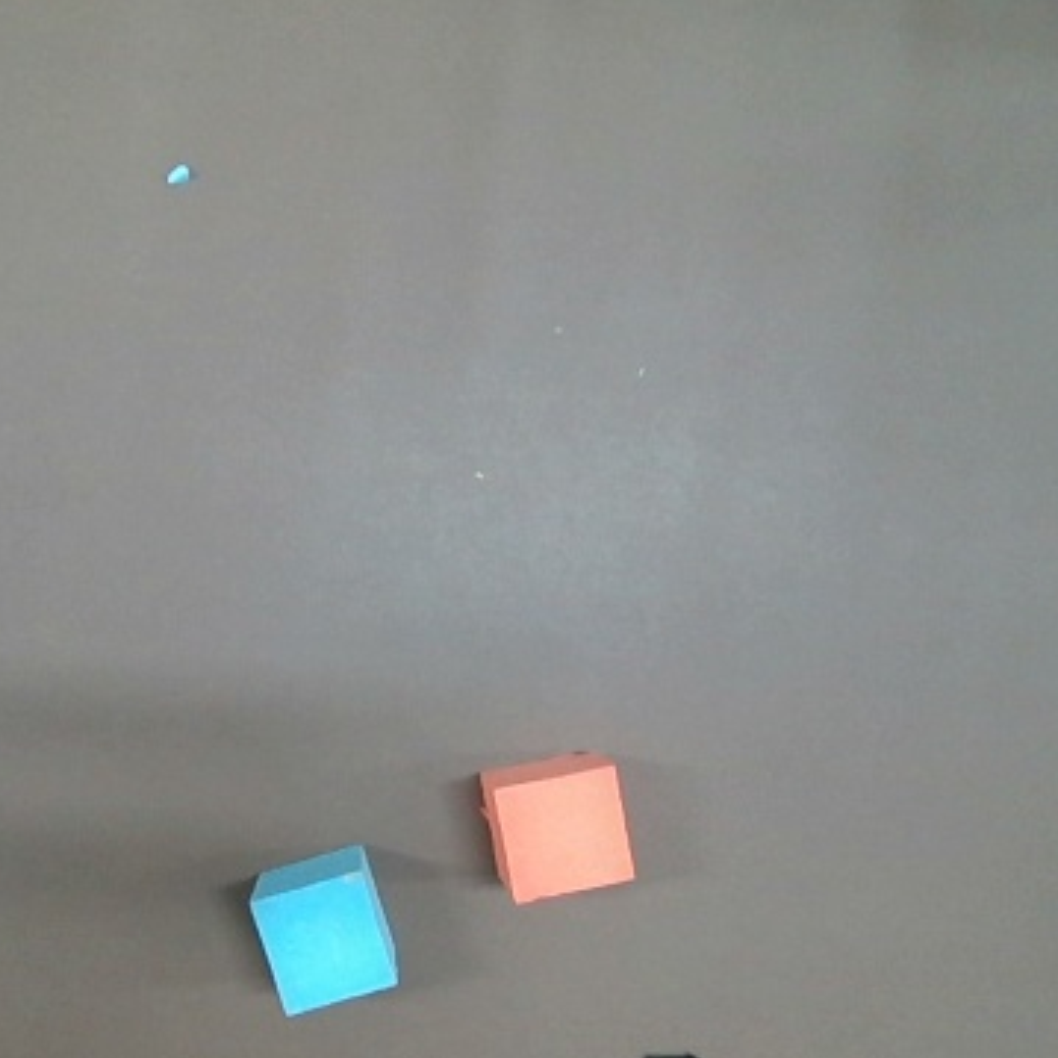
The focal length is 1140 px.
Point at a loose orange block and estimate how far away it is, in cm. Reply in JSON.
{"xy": [555, 826], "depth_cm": 56.1}
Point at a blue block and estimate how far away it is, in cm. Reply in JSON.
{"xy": [325, 935], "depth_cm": 56.5}
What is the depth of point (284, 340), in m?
0.600
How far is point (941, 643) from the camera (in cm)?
61.8
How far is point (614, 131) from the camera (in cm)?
59.6
